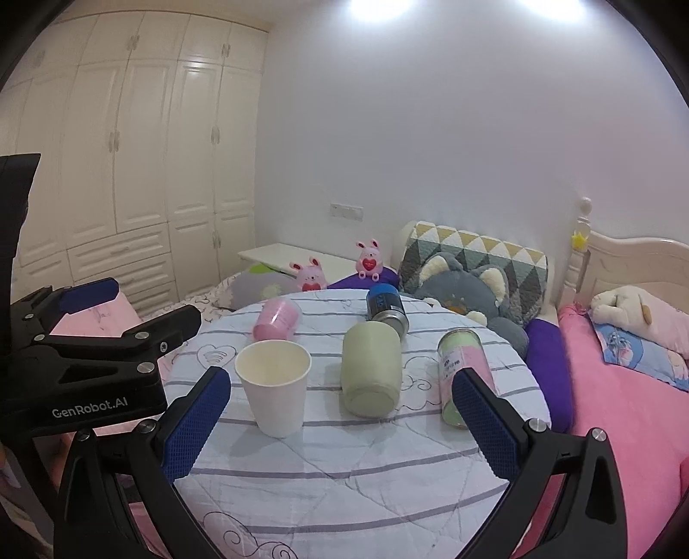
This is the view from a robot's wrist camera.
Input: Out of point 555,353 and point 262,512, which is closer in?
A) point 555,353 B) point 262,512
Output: B
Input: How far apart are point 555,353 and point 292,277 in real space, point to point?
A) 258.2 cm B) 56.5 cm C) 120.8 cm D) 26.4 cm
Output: C
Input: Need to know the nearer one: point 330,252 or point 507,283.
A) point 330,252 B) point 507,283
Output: B
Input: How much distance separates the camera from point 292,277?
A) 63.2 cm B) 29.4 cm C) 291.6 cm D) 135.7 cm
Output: D
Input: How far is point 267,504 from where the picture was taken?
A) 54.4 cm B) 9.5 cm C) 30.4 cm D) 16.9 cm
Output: D
